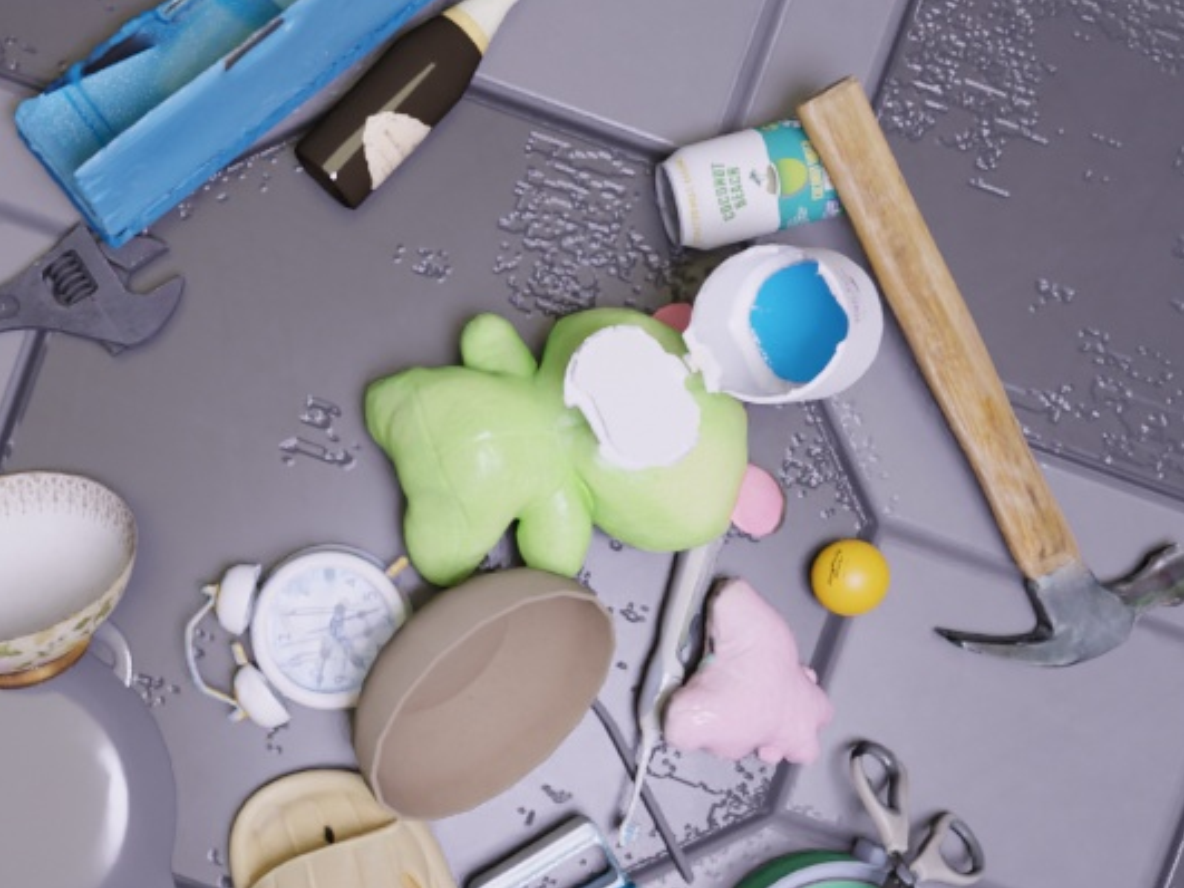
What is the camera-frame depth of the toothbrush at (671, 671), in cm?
108.4
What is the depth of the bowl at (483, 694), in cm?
104.3
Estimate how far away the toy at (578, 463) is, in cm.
104.8
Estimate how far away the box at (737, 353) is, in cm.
98.6
